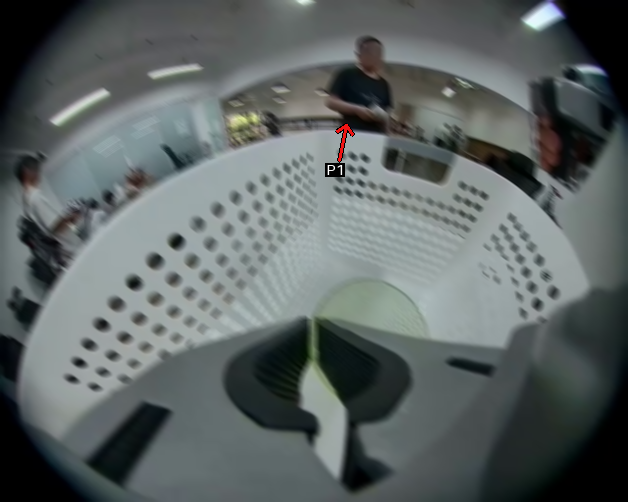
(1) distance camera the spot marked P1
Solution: 90.7 centimetres
